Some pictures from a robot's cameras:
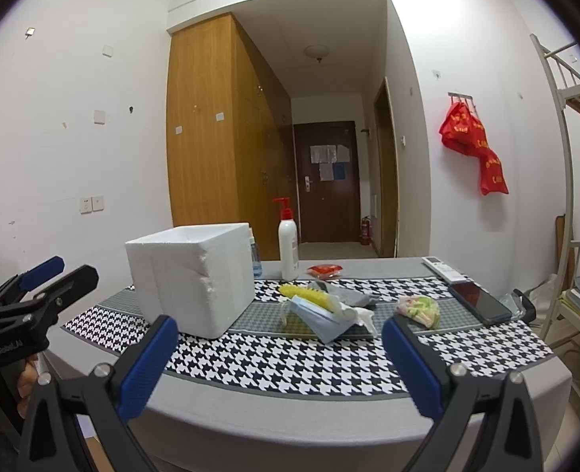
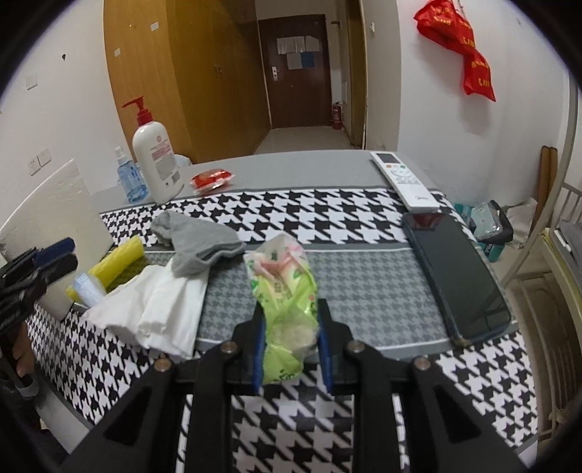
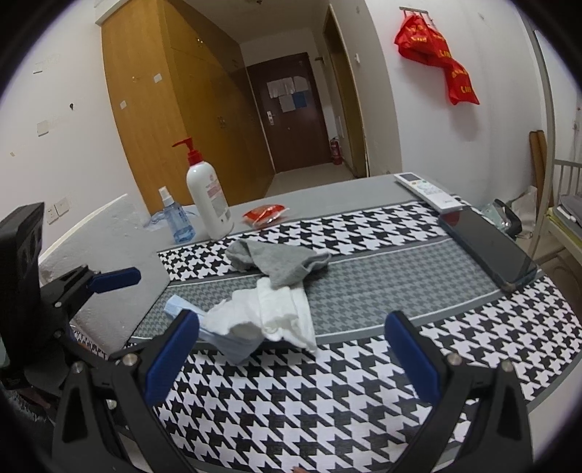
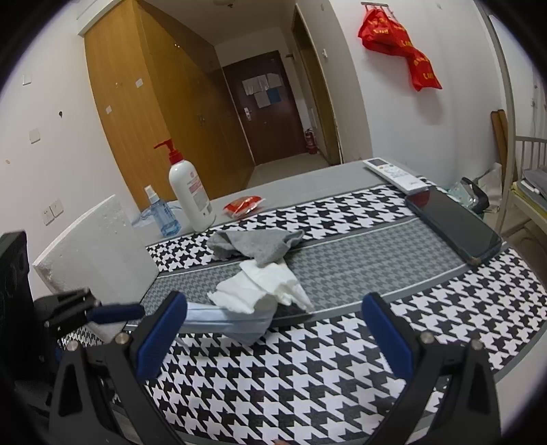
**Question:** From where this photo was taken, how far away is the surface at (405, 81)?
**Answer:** About 0.85 m.

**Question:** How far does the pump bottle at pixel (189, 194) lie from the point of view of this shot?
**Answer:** About 0.37 m.

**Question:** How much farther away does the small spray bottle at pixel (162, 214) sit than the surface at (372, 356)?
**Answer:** About 0.30 m.

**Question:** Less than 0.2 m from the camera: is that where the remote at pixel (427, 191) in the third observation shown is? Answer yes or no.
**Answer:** No.

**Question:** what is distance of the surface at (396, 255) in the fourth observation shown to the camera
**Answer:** About 0.21 m.

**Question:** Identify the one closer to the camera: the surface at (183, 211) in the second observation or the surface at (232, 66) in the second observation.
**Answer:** The surface at (183, 211) in the second observation.

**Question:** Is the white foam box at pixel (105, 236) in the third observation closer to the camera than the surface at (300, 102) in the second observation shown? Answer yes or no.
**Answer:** Yes.

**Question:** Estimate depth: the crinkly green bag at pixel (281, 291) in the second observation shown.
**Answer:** About 0.12 m.

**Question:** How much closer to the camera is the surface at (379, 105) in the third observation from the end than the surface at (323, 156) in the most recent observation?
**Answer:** 1.89 m.

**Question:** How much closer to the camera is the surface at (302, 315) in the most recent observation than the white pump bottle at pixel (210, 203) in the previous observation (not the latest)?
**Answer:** 0.18 m.

